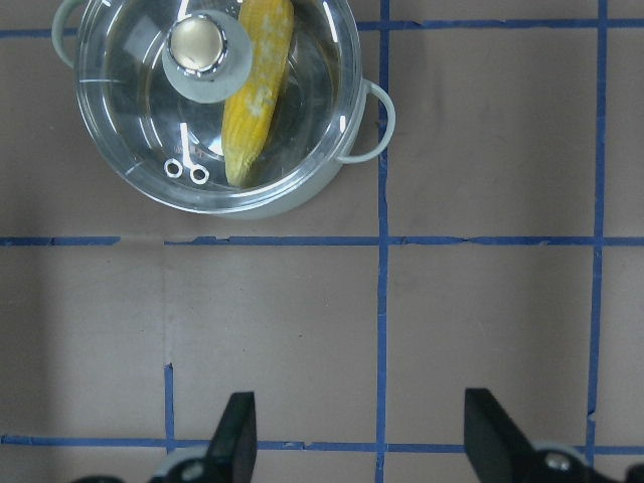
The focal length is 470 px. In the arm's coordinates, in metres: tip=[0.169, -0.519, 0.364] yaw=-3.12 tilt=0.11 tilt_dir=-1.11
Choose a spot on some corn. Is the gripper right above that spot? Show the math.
Corn: pixel (267, 19)
Where the gripper would land: (351, 294)
Offset right in the picture ≈ -0.073 m
Offset up in the picture ≈ 0.265 m
Picture right, in the arm's axes = (cos(yaw), sin(yaw)) = (cos(-3.12), sin(-3.12)) = (-1.000, -0.022)
Picture up, in the arm's axes = (-sin(yaw), cos(yaw)) = (0.022, -1.000)
Move = offset right * picture right + offset up * picture up = -0.073 * (-1.000, -0.022) + 0.265 * (0.022, -1.000) = (0.079, -0.263) m
Target = tip + move = (0.169, -0.519) + (0.079, -0.263) = (0.248, -0.782) m
Distance to move = sqrt(0.079^2 + (-0.263)^2) = 0.275 m
Lined up (within 0.02 m)? 0.275 >= 0.02, so no
